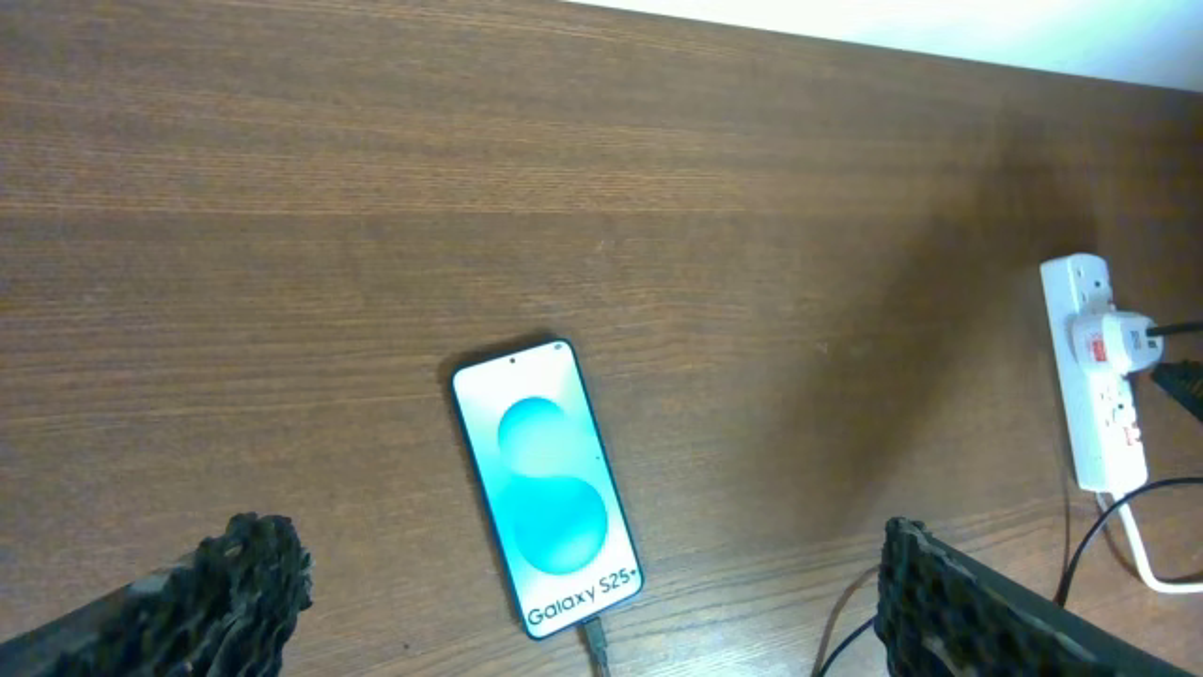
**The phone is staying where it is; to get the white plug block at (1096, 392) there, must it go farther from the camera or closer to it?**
closer

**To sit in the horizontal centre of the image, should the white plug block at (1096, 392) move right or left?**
left

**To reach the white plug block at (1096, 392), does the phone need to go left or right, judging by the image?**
right

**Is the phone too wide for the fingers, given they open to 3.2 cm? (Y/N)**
Y

